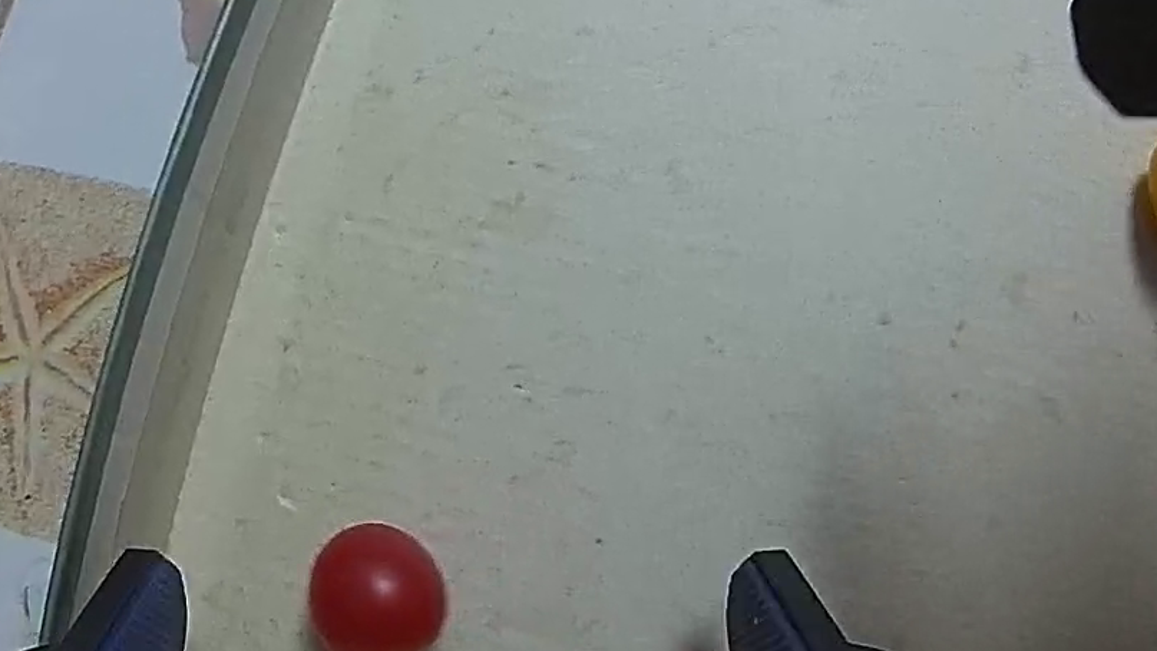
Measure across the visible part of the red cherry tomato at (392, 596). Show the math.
True size ≈ 2.0 cm
Endpoints: (308, 596), (445, 596)
Size in the image = 445 − 308 = 137 px
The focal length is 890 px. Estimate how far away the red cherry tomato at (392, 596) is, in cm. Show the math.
Depth = focal length × true size / size in the image = 890 × 2.0 / 137 = 13.0 cm
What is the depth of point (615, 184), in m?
0.145
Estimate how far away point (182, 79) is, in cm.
15.5
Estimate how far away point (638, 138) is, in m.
0.146
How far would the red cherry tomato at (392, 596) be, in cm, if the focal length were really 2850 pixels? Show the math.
Depth = focal length × true size / size in the image = 2850 × 2.0 / 137 = 41.6 cm
